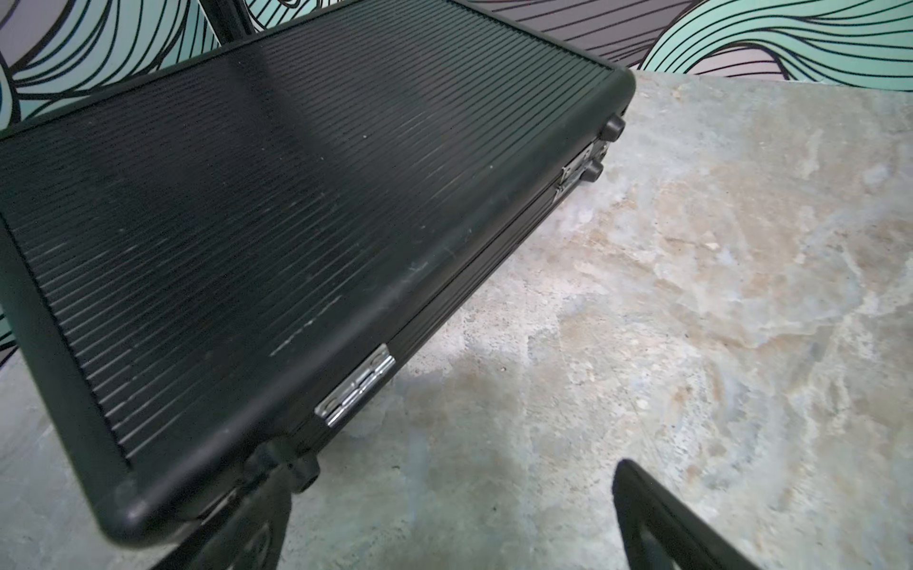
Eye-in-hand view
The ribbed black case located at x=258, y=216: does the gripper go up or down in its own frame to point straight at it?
Up.
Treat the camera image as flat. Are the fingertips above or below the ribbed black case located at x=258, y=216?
Below.
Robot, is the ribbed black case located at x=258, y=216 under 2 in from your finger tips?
No.
